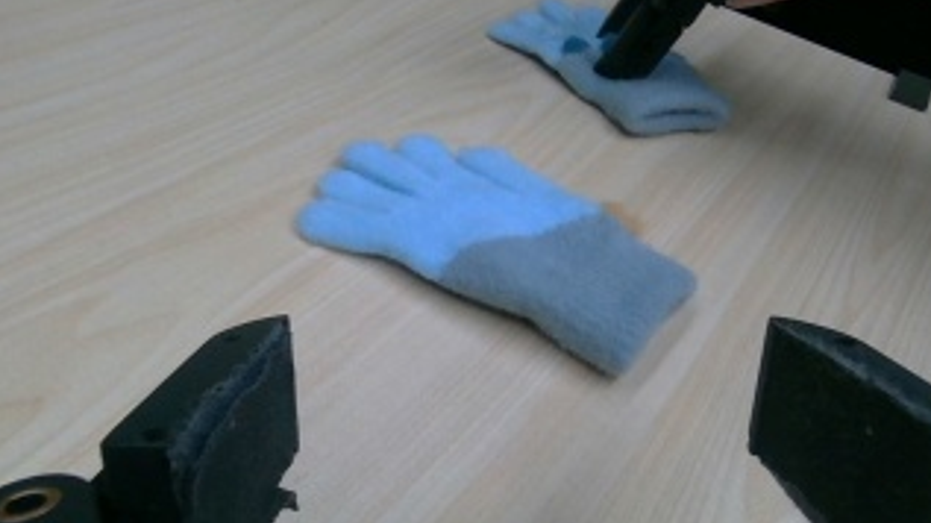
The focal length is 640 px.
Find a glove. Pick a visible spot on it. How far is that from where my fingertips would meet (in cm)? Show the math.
Where the fingertips would meet: pixel (524, 356), depth ~ 11.4 cm
Glove: pixel (459, 215), depth ~ 22.5 cm
Forward = object depth - fingertip depth = 22.5 - 11.4 = 11.1 cm
Right of the fingertips ~ -1.3 cm
Down from the fingertips ~ -4.2 cm
Total distance = sqrt(forward**2 + right**2 + down**2) = sqrt(11.1**2 + (-1.3)**2 + (-4.2)**2) = 11.9 cm
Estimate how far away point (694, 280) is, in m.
0.215
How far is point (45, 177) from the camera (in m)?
0.221
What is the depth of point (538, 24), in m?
0.349
